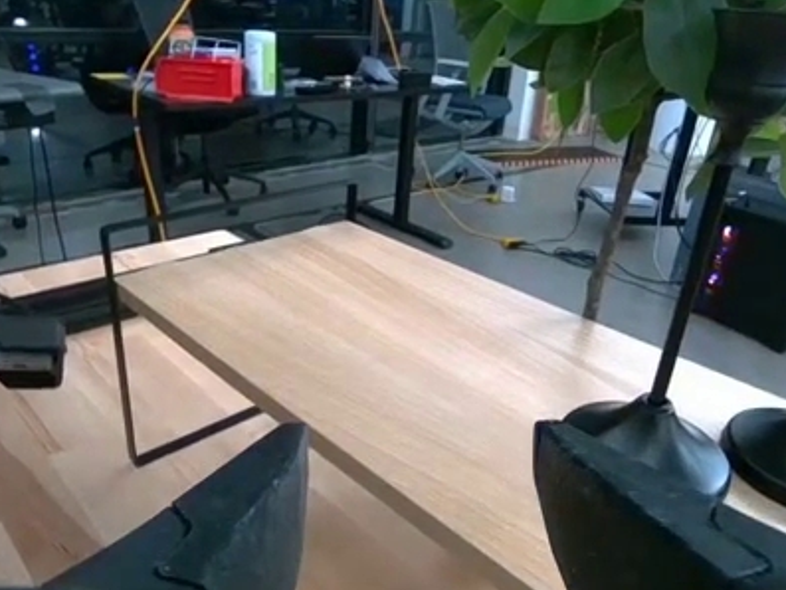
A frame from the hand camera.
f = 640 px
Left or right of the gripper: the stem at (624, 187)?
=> right
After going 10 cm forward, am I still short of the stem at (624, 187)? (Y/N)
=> Y
